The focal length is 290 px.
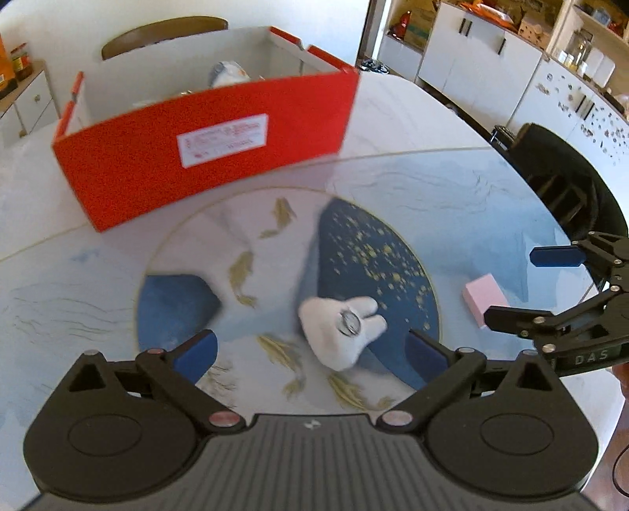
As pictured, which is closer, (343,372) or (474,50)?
(343,372)

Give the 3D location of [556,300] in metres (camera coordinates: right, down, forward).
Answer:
(0.299, 0.047, 0.263)

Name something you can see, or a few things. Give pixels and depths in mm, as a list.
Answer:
- white toy (338, 326): 189 mm
- box (208, 146): 232 mm

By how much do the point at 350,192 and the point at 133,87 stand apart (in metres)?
0.33

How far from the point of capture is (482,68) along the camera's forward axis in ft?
5.04

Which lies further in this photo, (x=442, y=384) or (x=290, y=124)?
(x=290, y=124)

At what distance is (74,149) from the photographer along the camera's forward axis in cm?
15.4

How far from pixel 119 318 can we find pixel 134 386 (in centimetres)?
15.1

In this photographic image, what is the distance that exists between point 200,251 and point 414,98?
0.49 m

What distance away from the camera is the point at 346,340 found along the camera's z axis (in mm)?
186

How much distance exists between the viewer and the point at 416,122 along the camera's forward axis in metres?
0.42

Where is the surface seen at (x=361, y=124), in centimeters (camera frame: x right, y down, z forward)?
(7.2, -19.6, 38.5)

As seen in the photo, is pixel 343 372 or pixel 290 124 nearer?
pixel 343 372

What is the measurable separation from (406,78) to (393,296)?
9.301 feet

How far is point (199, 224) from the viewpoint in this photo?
9.98 inches

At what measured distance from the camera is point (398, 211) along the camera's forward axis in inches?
11.63

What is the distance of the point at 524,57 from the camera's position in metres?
1.19

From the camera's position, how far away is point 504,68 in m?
1.37
